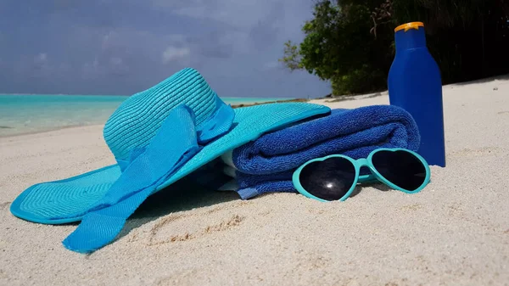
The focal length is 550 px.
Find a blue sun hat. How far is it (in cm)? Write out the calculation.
Pixel: (150, 154)
Edge pixels: (30, 221), (323, 106)
Span in the image = √((323 - 30)² + (221 - 106)²) = 315 px
True span ≈ 37.9 cm
Depth = focal length × true span / span in the image = 550 × 37.9 / 315 = 66.2 cm
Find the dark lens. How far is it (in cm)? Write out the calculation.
Pixel: (328, 178)
Edge pixels: (300, 182), (355, 174)
Span in the image = √((355 - 300)² + (182 - 174)²) = 56 px
True span ≈ 6.0 cm
Depth = focal length × true span / span in the image = 550 × 6.0 / 56 = 58.9 cm
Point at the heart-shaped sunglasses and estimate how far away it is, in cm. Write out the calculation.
Pixel: (349, 174)
Edge pixels: (293, 181), (428, 167)
Span in the image = √((428 - 293)² + (181 - 167)²) = 136 px
True span ≈ 15.0 cm
Depth = focal length × true span / span in the image = 550 × 15.0 / 136 = 60.7 cm
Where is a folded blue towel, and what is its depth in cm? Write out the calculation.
Pixel: (319, 143)
Edge pixels: (236, 170), (411, 117)
Span in the image = √((411 - 236)² + (170 - 117)²) = 183 px
True span ≈ 20.9 cm
Depth = focal length × true span / span in the image = 550 × 20.9 / 183 = 62.8 cm
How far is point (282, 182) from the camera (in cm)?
63.0
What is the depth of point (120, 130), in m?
0.679
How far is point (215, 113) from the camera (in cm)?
69.8
